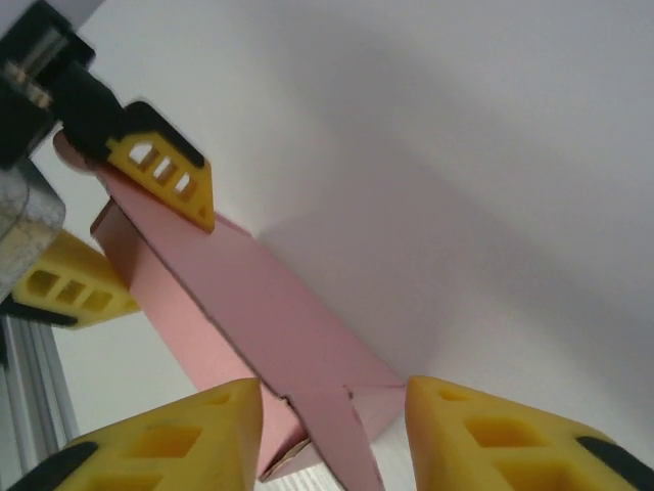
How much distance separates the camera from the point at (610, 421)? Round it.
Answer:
17cm.
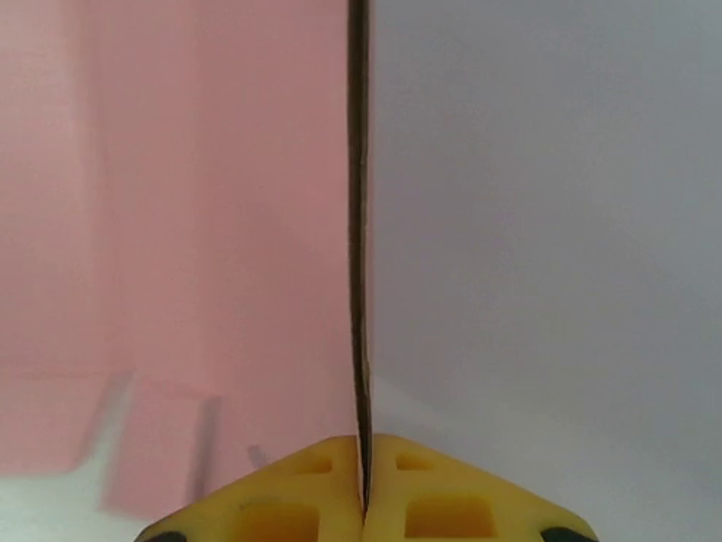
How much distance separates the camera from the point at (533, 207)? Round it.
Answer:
24cm.
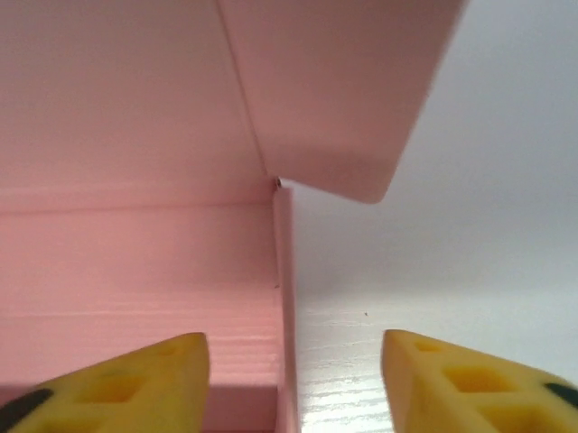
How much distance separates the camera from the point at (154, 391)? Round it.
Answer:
6cm.
